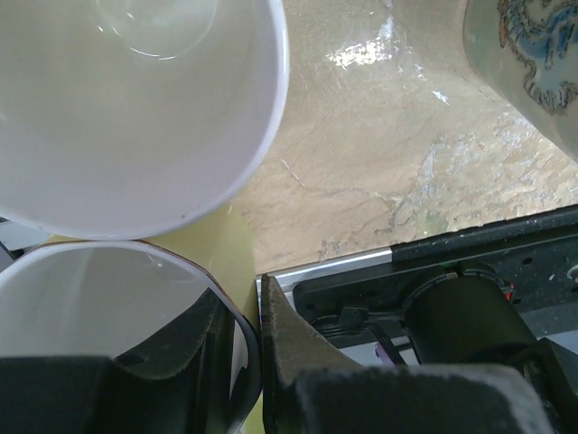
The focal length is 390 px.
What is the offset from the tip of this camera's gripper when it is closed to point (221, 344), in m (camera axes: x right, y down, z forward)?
(-0.002, 0.007, -0.048)

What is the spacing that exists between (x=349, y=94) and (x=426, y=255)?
123 mm

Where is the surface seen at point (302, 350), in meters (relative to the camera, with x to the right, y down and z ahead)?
(0.003, 0.027, 0.079)

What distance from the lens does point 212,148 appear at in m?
0.105

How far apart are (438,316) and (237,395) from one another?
0.160 m

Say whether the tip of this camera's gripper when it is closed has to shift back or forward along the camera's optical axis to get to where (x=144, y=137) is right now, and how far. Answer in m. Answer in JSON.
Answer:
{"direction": "back", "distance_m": 0.028}

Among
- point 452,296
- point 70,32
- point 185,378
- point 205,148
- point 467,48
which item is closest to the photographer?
point 185,378

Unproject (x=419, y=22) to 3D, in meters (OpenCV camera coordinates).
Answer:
(0.056, -0.083, 0.169)

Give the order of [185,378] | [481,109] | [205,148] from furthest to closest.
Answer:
[481,109], [205,148], [185,378]

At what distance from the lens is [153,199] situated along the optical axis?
0.097m

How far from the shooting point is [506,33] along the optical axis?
14.0cm

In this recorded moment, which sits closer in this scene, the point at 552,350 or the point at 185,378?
the point at 185,378

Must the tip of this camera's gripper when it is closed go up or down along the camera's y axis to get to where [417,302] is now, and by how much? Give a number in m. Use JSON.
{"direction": "down", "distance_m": 0.029}

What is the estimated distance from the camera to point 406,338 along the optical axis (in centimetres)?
28.9

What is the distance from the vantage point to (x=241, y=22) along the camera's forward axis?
0.483ft

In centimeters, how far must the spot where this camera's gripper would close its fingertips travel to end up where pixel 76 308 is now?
6.5

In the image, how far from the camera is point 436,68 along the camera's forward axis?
0.182m

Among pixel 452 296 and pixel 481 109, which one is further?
pixel 452 296

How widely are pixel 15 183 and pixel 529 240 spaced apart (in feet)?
0.888

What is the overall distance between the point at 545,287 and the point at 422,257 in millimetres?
92

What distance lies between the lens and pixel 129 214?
0.308 feet

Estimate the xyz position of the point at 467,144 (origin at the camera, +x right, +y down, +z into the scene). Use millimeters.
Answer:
(94, -38, 209)

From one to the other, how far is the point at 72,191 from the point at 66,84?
0.043 metres

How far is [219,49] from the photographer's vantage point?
15.1 cm

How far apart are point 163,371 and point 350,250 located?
19.3 cm

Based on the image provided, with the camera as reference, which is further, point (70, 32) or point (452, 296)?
point (452, 296)

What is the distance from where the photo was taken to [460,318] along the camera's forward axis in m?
0.223
